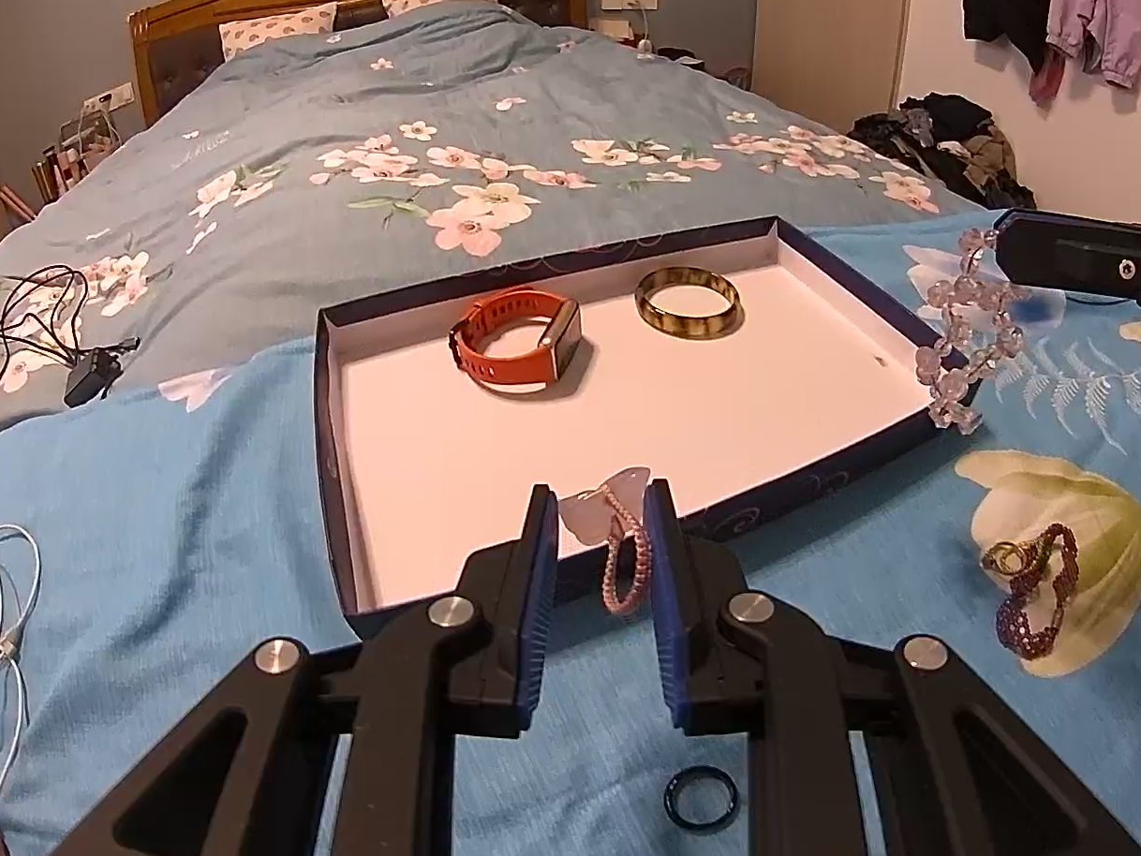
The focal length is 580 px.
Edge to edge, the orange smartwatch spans 67 mm.
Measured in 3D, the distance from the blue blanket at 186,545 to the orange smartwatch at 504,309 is 209 mm.
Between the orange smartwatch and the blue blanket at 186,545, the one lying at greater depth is the orange smartwatch.
